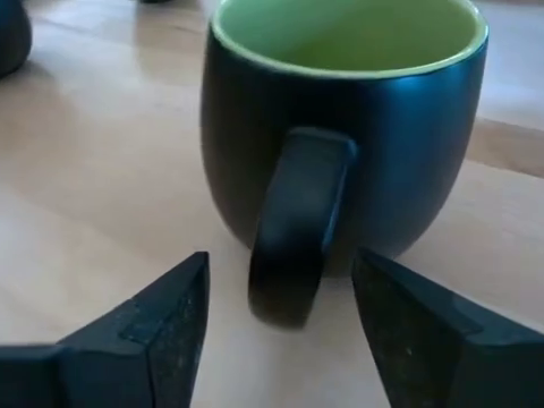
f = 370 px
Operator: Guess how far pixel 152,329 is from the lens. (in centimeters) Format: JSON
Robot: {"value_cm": 6.1}
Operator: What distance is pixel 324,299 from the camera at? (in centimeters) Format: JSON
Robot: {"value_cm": 16.8}
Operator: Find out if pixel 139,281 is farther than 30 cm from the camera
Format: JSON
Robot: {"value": false}
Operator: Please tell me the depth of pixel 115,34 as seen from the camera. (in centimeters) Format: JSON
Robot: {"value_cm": 37.1}
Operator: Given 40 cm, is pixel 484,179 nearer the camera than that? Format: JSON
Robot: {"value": true}
